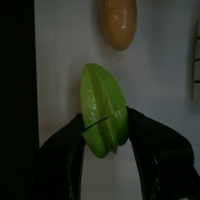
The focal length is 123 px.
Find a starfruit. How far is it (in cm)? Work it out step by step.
Position in the image: (101, 109)
Edge pixels: (82, 111), (125, 108)
Size in pixels = √((125 - 82)² + (111 - 108)²) = 43 px
True size ≈ 4.0 cm
Depth = focal length · true size / size in pixels = 123 · 4.0 / 43 = 11.4 cm
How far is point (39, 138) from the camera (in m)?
0.168
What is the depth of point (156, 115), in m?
0.184
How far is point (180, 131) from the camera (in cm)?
18.8
